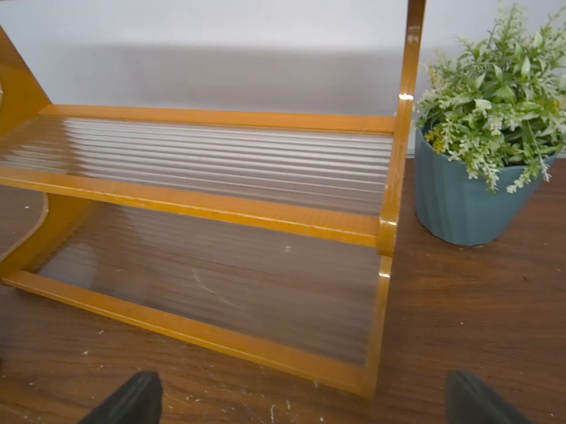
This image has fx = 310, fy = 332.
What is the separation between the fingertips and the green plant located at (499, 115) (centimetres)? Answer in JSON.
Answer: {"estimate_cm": 27.5}
